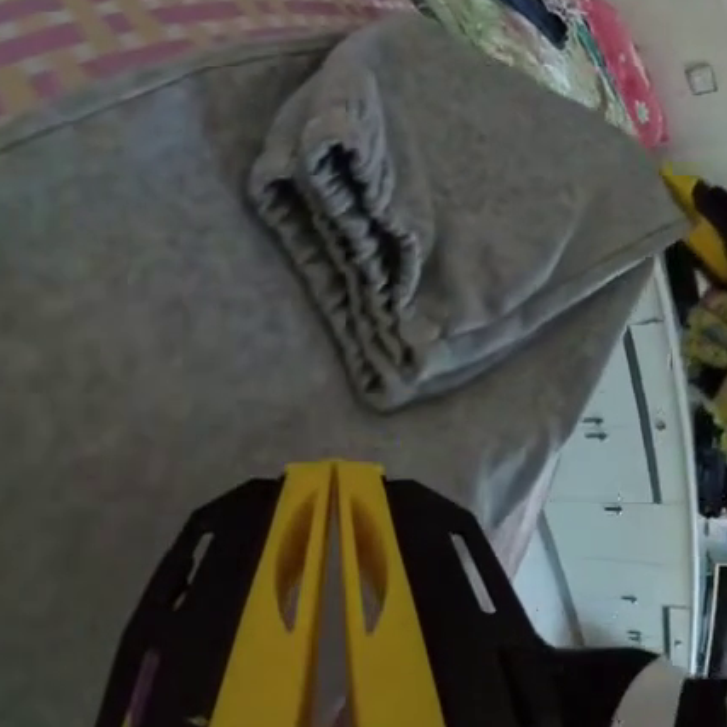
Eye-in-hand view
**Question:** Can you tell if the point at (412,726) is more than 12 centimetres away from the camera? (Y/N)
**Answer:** N

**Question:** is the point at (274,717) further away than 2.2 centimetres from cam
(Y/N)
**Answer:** Y

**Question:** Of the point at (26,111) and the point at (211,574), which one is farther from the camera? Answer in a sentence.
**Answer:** The point at (26,111) is more distant.

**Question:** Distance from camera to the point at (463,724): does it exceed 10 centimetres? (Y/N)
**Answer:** N

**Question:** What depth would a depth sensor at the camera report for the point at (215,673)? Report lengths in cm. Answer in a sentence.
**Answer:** It's 6.1 centimetres away.

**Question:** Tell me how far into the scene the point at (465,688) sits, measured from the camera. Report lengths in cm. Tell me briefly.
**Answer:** Somewhere near 6.1 centimetres.

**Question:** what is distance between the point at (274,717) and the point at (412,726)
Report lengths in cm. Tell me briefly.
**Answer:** Estimated: 2.1 centimetres.

